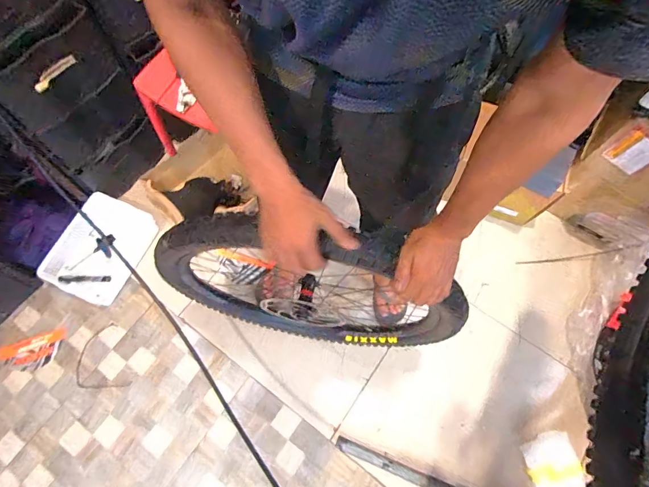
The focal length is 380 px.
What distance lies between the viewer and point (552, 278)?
130.1 centimetres

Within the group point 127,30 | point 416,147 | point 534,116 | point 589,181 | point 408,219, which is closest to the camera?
point 534,116

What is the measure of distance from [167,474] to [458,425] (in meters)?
0.836

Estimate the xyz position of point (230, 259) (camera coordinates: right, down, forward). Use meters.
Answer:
(-0.323, 0.053, 1.254)

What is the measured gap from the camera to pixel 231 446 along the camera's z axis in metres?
1.046

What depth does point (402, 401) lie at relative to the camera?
3.660ft

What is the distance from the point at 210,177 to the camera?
1366 millimetres

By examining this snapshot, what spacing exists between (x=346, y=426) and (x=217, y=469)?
379 mm

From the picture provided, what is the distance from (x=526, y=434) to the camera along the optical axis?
3.590 feet

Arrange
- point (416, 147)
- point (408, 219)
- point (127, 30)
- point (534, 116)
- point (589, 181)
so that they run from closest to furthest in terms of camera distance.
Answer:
point (534, 116)
point (416, 147)
point (408, 219)
point (127, 30)
point (589, 181)

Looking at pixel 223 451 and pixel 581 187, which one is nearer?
pixel 223 451

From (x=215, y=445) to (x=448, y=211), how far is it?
94.0 cm

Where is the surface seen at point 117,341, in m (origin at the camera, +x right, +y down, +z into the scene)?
(-0.660, 0.311, 1.158)

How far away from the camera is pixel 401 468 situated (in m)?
1.044

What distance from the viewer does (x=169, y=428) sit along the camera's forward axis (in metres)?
1.071

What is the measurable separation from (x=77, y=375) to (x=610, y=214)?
1.708 metres

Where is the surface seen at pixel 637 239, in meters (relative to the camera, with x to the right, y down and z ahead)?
(0.974, -0.012, 1.226)

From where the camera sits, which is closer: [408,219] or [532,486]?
[408,219]

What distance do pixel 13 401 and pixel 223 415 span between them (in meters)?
0.641

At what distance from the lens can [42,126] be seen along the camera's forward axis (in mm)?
913

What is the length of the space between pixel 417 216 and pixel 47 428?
3.922ft

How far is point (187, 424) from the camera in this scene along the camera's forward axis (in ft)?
3.532

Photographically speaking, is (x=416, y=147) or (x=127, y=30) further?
(x=127, y=30)
